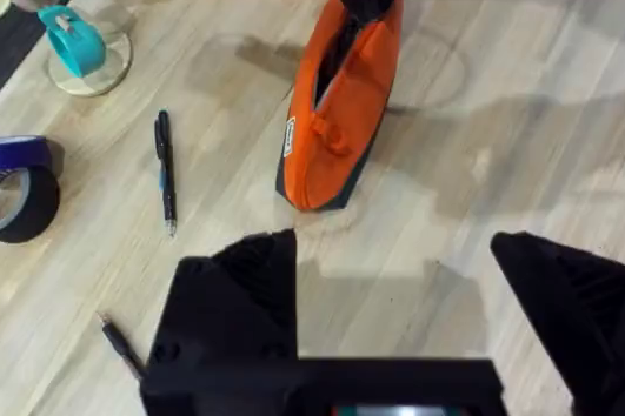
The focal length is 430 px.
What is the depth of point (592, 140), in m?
0.431
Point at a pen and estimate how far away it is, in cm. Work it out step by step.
Position in the image: (165, 169)
Edge pixels: (160, 109), (172, 236)
Apparent size = √((172 − 160)² + (236 − 109)²) = 128 px
Physical size ≈ 14.3 cm
Distance = focal length × physical size ÷ apparent size = 430 × 14.3 ÷ 128 = 48.0 cm
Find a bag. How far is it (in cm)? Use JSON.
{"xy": [343, 105], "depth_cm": 37.5}
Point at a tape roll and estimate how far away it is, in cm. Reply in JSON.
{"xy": [0, 186], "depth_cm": 48.2}
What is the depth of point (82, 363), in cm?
42.9
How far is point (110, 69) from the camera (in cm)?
50.0
